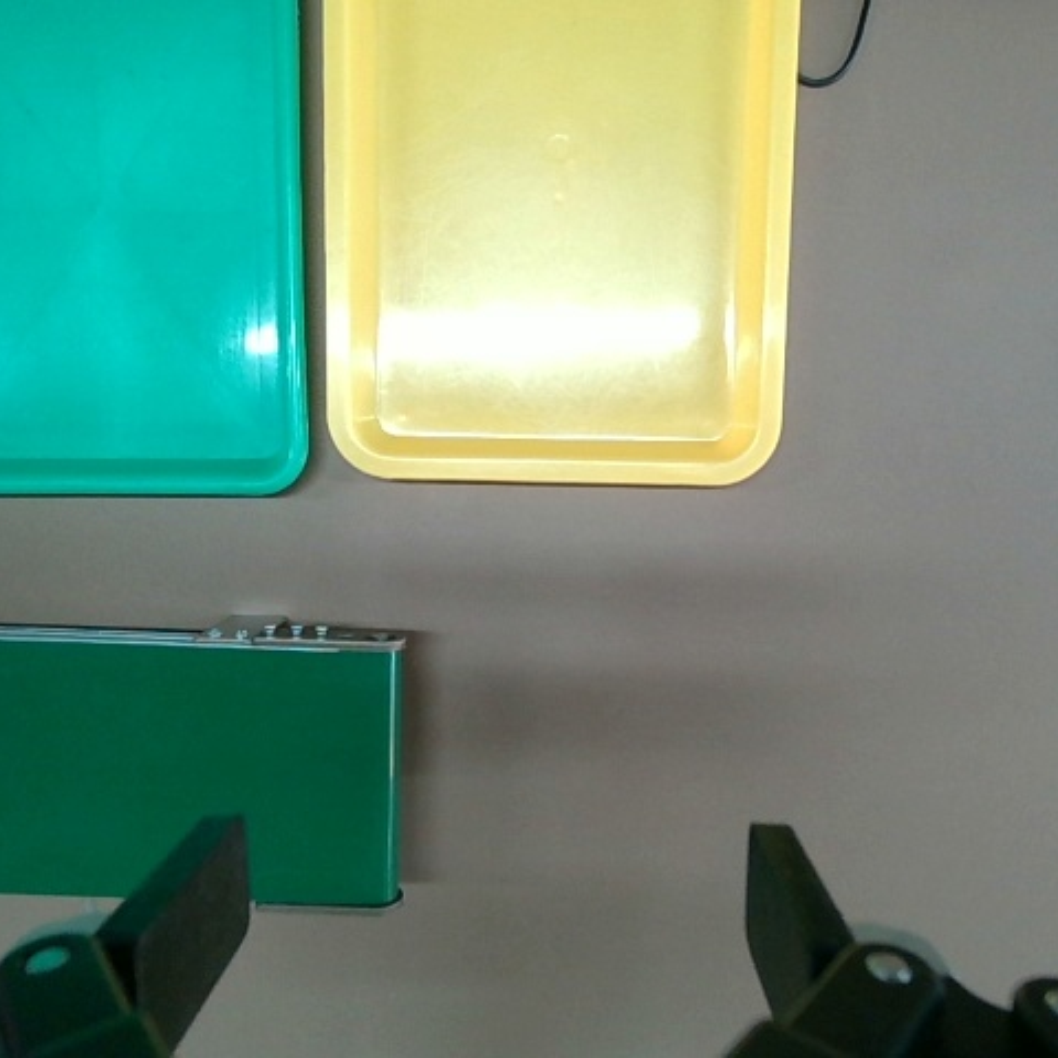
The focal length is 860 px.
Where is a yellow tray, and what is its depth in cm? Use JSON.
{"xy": [558, 177], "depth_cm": 50.5}
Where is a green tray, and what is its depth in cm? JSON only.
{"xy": [78, 166], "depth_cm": 50.5}
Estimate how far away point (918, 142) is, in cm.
50.4
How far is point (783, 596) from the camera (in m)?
0.534
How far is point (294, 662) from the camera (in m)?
0.470
